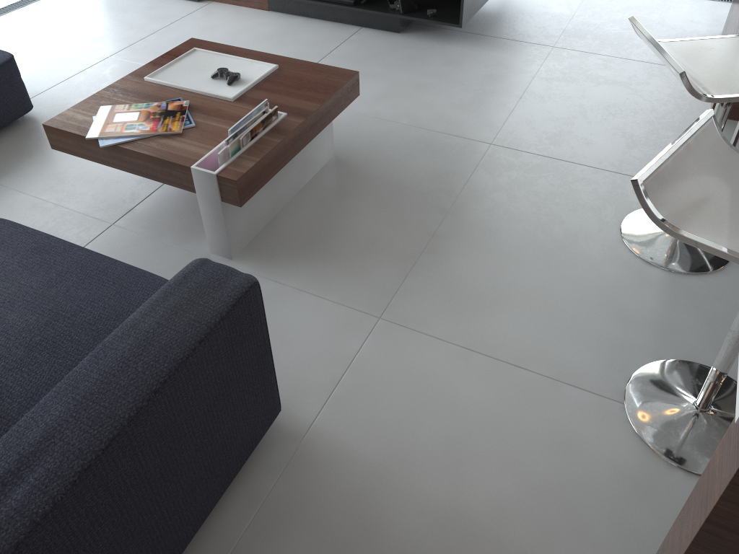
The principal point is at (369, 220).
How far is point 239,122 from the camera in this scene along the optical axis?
6.62ft

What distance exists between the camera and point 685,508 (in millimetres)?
1082

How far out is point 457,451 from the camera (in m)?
1.55

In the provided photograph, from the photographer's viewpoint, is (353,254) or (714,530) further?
(353,254)

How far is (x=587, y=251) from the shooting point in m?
2.12

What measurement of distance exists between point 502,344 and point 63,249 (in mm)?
1233

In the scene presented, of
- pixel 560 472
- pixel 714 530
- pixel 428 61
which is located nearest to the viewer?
pixel 714 530

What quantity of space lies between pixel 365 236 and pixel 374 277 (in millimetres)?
203

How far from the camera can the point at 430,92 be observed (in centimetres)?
302

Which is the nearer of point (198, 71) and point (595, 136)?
point (198, 71)

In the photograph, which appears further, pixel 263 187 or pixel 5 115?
pixel 5 115

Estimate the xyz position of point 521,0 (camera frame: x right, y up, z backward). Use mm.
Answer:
(942, 1363, -3952)

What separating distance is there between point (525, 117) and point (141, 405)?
2183 mm

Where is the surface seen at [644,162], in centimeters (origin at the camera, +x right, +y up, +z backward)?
(109, 23, -252)

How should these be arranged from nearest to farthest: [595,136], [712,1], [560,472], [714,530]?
[714,530] < [560,472] < [595,136] < [712,1]

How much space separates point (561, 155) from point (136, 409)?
78.3 inches

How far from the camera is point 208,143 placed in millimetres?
2041

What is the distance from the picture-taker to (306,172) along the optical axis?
242 centimetres

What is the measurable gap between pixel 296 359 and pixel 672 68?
4.13 ft

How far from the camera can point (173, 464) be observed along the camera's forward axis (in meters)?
1.22

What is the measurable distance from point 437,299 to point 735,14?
2.21 metres

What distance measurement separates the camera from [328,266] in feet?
6.82

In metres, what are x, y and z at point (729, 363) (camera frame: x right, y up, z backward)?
(0.83, -0.33, -1.46)
